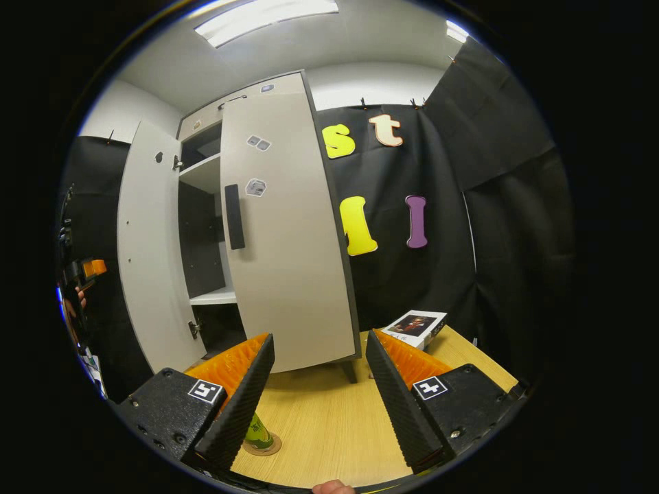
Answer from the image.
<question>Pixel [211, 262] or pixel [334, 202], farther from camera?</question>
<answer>pixel [211, 262]</answer>
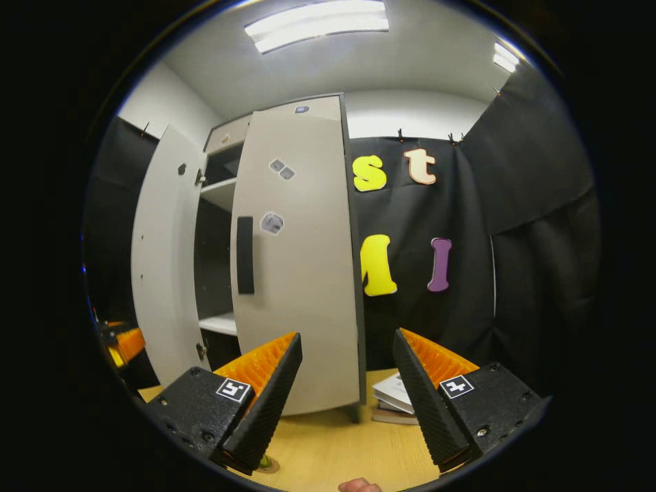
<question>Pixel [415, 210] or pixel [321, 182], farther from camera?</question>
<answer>pixel [415, 210]</answer>
